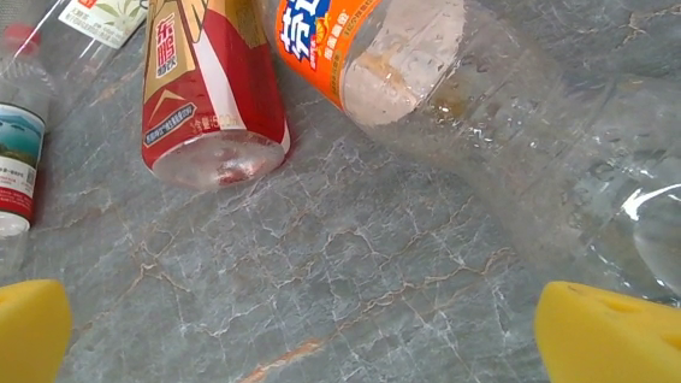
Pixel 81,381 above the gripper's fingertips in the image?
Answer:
no
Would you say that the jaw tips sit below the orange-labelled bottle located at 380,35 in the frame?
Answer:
yes
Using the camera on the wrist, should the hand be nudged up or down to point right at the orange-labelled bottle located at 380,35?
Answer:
up
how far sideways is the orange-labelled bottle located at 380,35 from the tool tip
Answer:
right: 0.029 m
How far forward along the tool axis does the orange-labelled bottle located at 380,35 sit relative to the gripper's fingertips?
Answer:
0.099 m
